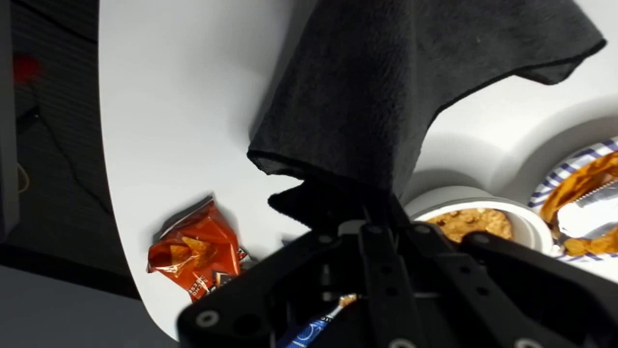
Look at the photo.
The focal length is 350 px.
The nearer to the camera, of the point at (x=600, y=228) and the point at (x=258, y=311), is the point at (x=258, y=311).
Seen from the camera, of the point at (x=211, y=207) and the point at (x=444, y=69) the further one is the point at (x=211, y=207).
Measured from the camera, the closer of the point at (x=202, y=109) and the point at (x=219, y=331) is the point at (x=219, y=331).
